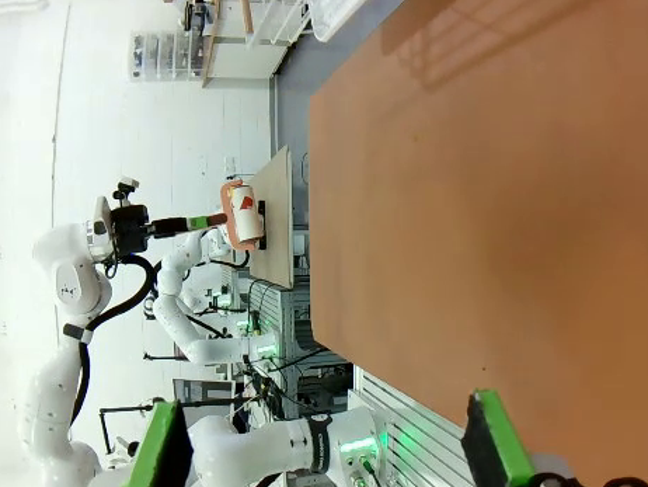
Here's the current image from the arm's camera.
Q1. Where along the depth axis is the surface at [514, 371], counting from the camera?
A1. It's roughly 1.6 feet from the lens.

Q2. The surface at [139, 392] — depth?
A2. About 11.2 feet.

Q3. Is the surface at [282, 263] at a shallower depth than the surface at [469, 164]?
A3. no

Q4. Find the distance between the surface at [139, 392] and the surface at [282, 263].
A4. approx 7.3 feet

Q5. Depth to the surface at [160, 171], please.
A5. The camera is 11.6 feet from the surface at [160, 171].

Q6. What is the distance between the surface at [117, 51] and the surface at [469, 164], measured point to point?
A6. About 11.7 feet apart.

